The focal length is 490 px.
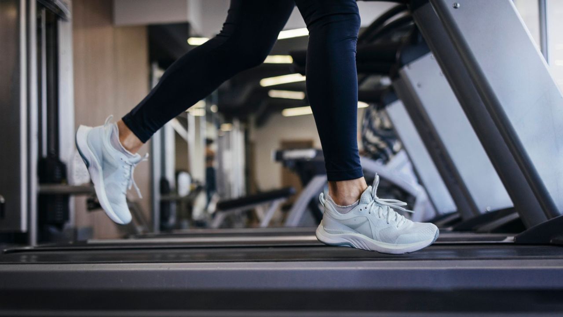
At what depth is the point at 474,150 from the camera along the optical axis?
85.0 inches

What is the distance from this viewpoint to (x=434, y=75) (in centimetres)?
229

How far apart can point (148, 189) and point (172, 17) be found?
2.07 meters

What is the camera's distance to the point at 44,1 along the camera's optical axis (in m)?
2.08

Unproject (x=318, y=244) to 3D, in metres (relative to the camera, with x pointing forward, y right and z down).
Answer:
(1.40, 0.11, 0.25)

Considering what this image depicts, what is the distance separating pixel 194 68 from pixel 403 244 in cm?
64

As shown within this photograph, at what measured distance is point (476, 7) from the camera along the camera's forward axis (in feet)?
4.35

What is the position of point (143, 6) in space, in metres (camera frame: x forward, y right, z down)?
(2.46, -0.70, -0.77)

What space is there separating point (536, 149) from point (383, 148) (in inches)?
123

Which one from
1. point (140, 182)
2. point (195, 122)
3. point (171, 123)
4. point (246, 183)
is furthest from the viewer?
point (246, 183)

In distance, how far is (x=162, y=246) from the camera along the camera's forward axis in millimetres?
1468

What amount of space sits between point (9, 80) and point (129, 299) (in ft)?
6.03

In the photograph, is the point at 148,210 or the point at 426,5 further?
the point at 148,210

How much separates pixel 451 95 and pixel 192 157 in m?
4.48

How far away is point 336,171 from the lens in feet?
3.26

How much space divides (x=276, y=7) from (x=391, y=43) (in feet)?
4.38

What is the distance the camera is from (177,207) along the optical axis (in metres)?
6.16

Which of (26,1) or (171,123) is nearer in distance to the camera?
(26,1)

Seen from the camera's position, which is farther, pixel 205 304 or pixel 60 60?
pixel 60 60

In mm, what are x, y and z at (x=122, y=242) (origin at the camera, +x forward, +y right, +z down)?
(1691, -555, 292)

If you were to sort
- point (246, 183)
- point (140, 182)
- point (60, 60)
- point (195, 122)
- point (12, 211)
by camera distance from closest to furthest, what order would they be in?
point (12, 211) → point (60, 60) → point (140, 182) → point (195, 122) → point (246, 183)

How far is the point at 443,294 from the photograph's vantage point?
852 mm

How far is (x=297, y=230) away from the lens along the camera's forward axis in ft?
9.16
